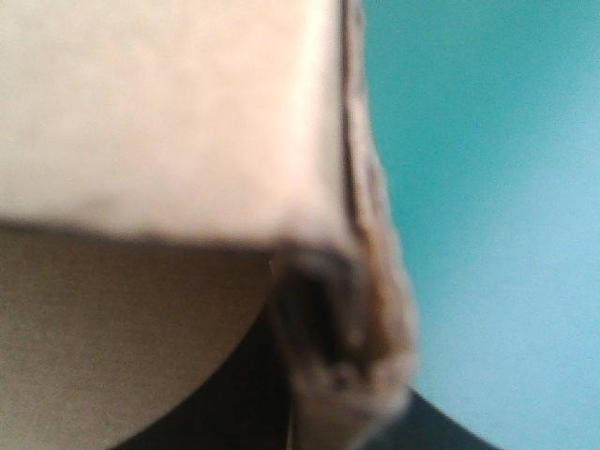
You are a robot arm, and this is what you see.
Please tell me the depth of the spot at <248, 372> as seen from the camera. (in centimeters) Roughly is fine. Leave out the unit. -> 8
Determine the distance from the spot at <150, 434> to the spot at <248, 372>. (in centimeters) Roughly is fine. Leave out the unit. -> 2
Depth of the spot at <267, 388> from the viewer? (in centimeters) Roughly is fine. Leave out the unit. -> 8
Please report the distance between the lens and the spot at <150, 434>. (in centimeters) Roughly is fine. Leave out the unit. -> 6
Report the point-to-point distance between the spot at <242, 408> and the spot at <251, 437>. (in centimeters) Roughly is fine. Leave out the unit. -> 1
